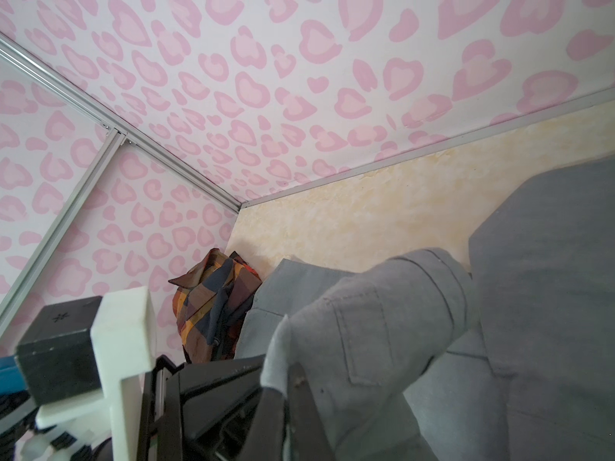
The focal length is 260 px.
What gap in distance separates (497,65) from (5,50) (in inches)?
36.52

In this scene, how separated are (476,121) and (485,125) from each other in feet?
0.045

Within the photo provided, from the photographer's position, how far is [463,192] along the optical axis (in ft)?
1.302

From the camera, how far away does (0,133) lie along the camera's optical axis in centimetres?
50.1

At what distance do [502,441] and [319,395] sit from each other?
27.8 cm

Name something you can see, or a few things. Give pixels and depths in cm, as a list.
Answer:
- gray fabric (555, 279): 28.3 cm

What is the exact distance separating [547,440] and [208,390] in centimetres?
27.5

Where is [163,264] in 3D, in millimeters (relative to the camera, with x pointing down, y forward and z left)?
(96, 734, 433)

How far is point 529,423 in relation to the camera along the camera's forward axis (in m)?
0.240

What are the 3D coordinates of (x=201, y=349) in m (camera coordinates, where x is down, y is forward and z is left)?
(0.221, 0.490, 0.211)

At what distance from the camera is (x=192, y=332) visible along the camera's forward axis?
51.9cm

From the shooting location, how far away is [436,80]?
1.304 ft

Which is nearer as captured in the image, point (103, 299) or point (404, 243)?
point (103, 299)

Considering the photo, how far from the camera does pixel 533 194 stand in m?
0.333

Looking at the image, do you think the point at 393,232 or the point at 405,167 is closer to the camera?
the point at 393,232

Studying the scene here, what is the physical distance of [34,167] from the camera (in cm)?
53.9

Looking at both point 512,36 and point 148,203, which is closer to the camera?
point 512,36

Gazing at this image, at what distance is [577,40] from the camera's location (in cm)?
32.6
